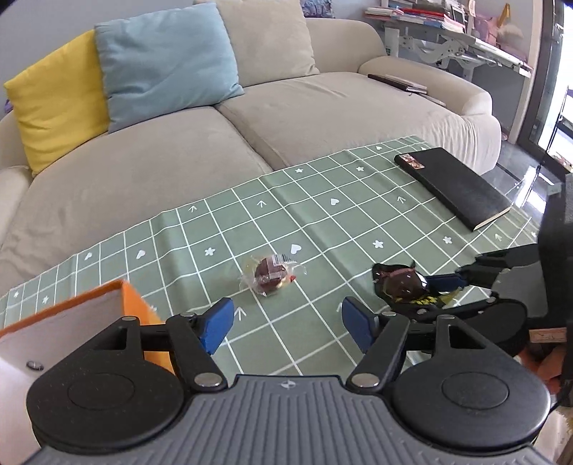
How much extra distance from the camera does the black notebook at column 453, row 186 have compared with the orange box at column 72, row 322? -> 22.9 cm
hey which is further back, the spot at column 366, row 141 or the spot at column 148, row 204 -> The spot at column 366, row 141
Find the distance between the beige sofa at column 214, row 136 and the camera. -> 55.3 cm
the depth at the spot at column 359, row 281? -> 28.9 cm
